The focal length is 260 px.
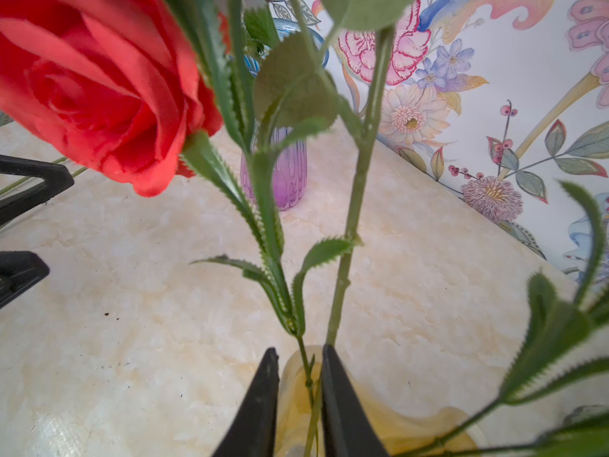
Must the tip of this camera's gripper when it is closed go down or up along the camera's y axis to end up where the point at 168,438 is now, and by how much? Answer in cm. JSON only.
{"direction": "down", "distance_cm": 16.0}

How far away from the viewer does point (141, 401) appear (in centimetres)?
28.6

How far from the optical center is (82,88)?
0.236ft

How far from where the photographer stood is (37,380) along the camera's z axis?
28.4cm

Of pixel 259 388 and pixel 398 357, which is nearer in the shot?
pixel 259 388

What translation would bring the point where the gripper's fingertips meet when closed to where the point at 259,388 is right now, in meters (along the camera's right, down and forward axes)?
(-0.012, -0.003, -0.020)

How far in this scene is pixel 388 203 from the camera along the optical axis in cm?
44.8

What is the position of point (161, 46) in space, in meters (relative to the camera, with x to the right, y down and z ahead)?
(-0.040, -0.048, 0.069)

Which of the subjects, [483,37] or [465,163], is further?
[465,163]

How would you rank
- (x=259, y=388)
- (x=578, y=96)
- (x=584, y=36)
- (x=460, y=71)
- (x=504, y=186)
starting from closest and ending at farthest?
1. (x=259, y=388)
2. (x=584, y=36)
3. (x=578, y=96)
4. (x=460, y=71)
5. (x=504, y=186)

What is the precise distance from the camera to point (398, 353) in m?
0.338

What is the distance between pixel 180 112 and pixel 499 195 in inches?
19.79

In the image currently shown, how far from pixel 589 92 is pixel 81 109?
1.527 feet

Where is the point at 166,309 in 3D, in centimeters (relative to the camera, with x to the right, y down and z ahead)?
(-17.9, 9.7, 33.1)

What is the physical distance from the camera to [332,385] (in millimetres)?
79

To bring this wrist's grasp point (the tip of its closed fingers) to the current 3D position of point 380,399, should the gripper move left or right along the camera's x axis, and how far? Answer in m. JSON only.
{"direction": "right", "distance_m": 0.091}

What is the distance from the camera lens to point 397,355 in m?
0.337

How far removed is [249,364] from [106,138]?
295 mm

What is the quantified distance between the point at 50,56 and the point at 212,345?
12.34 inches

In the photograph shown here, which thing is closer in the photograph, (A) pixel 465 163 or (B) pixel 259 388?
(B) pixel 259 388

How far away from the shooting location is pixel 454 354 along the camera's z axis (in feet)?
1.135

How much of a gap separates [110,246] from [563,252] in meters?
0.692

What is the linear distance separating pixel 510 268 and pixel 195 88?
50.5cm

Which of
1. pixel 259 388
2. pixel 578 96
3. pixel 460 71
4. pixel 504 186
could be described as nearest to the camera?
pixel 259 388

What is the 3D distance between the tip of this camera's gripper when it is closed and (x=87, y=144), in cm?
10.2

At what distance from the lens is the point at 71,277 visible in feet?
1.100

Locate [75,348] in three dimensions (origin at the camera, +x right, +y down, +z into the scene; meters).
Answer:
(-0.272, 0.132, 0.301)
